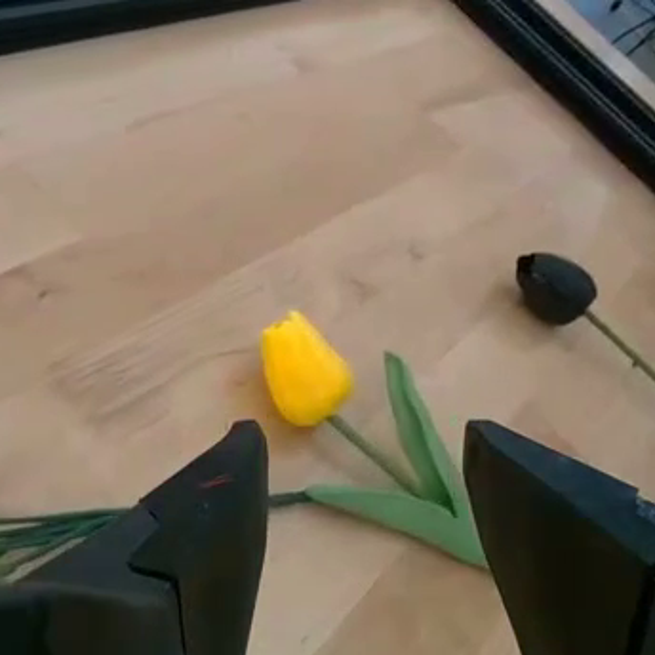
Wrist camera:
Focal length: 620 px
[request] camera to the stem at pixel x=598, y=324 distance pls
I need it in meters. Format: JSON
[reply] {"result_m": 0.380}
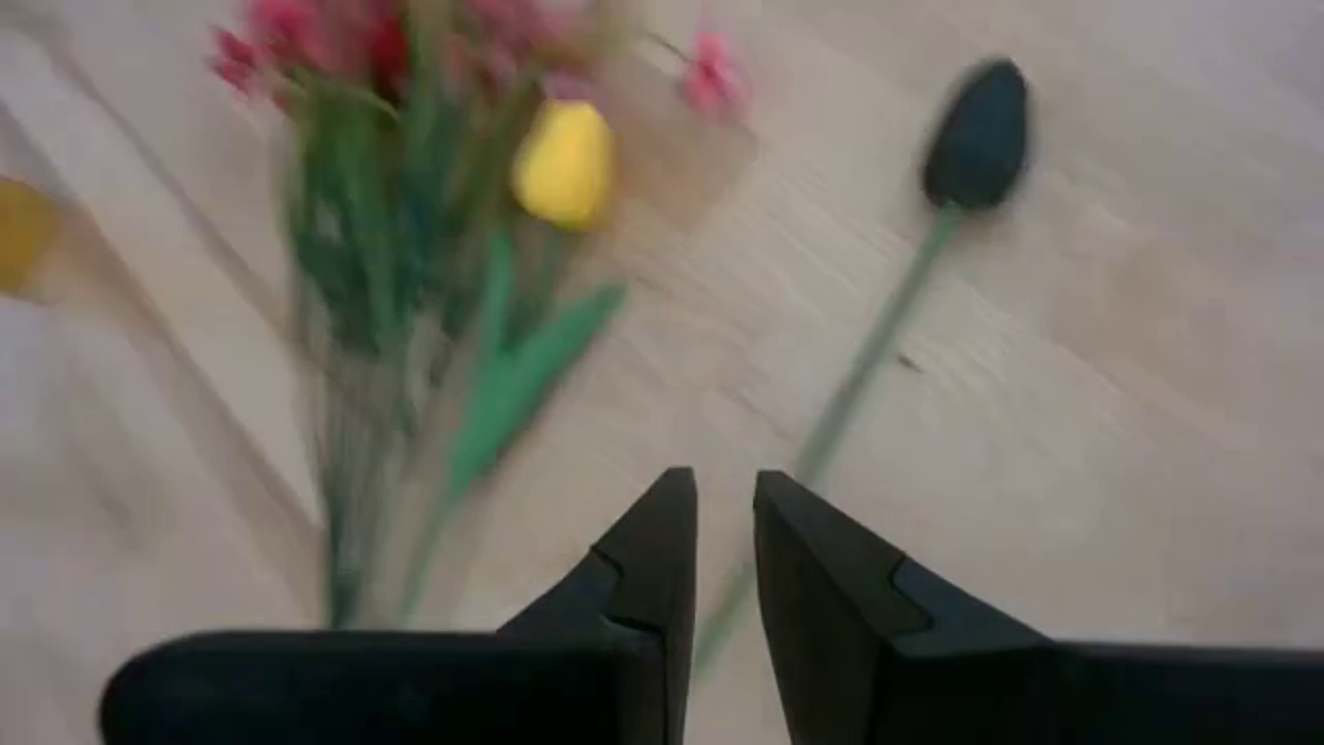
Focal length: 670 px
[request] camera to the yellow bud at pixel x=563, y=162 distance pls
I need it in meters. Format: JSON
[reply] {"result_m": 0.241}
